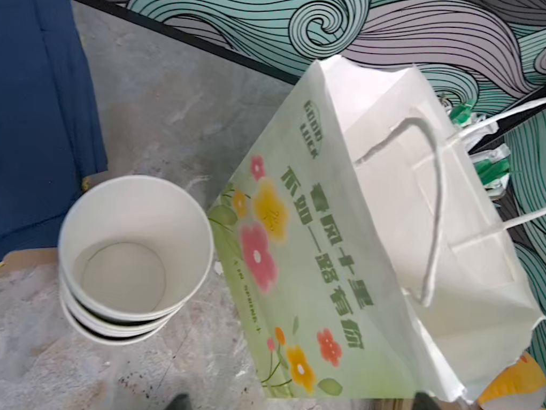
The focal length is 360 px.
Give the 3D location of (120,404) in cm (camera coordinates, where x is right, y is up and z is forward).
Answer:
(-13.7, -16.9, 34.2)

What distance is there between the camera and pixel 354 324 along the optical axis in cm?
24.8

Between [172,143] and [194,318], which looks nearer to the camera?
[194,318]

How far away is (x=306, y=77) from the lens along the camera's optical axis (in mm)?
242

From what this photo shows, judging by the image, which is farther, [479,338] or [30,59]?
[30,59]

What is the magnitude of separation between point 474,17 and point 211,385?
636mm

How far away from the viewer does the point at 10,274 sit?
0.343 metres

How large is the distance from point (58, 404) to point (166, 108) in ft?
1.050

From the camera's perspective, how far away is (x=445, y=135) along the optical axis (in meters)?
0.280

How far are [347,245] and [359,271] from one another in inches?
0.66

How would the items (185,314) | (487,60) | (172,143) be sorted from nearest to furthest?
(185,314) → (172,143) → (487,60)

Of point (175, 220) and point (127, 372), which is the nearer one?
point (175, 220)

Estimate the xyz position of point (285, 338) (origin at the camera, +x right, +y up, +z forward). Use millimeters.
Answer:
(13, -116, 337)

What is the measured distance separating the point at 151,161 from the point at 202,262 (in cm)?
23.3

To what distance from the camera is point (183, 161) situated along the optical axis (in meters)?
0.464

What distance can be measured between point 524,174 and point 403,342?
2.314 feet

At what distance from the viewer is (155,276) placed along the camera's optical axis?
31.1 centimetres

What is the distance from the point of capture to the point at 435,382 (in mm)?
193

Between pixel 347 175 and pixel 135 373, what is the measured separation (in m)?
0.278

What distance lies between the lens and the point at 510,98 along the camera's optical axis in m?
0.729

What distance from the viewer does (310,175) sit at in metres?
0.256

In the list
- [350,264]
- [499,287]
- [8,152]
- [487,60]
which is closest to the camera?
[350,264]

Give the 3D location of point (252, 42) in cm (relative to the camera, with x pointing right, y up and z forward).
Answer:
(-3.2, 25.1, 59.6)
